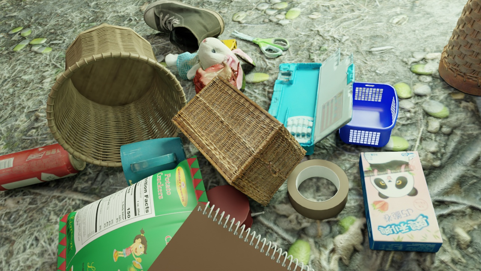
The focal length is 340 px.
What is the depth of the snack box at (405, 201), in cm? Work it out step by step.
Endpoints: (400, 151), (401, 251)
Actual span ≈ 14.8 cm
Span in pixels = √((401 - 400)² + (251 - 151)²) = 100 px
Distance = focal length × actual span / span in pixels = 340 × 14.8 / 100 = 50.3 cm
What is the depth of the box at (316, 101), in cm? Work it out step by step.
Endpoints: (310, 62), (310, 154)
Actual span ≈ 17.3 cm
Span in pixels = 154 - 62 = 92 px
Distance = focal length × actual span / span in pixels = 340 × 17.3 / 92 = 63.9 cm
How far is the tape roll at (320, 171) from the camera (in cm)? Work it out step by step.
Endpoints: (287, 189), (348, 189)
Actual span ≈ 9.7 cm
Span in pixels = 348 - 287 = 61 px
Distance = focal length × actual span / span in pixels = 340 × 9.7 / 61 = 54.1 cm
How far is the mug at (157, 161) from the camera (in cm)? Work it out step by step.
Endpoints: (122, 166), (184, 149)
Actual span ≈ 11.0 cm
Span in pixels = √((184 - 122)² + (166 - 149)²) = 64 px
Distance = focal length × actual span / span in pixels = 340 × 11.0 / 64 = 58.4 cm
